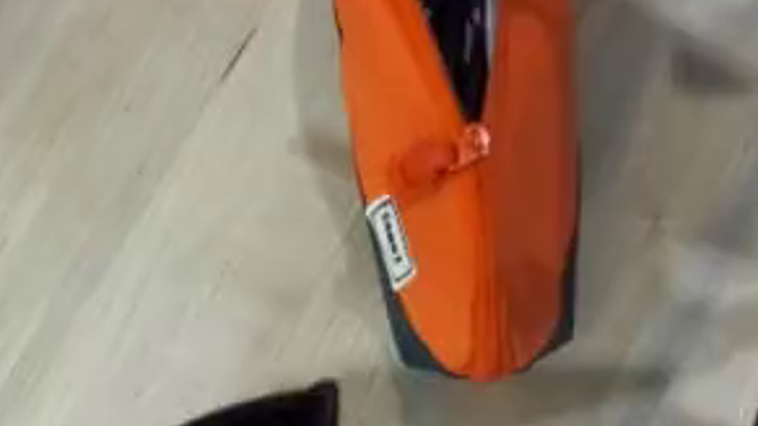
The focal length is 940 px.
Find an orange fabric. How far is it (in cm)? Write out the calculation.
Location: (476, 177)
Opposite edges: (351, 122), (572, 117)
Size in the image = √((572 − 351)² + (122 − 117)²) = 221 px
True size ≈ 8.9 cm
Distance from the camera = focal length × true size / size in the image = 940 × 8.9 / 221 = 37.9 cm
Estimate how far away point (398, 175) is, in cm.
36.7
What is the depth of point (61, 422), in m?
0.441
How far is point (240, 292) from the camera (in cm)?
44.2
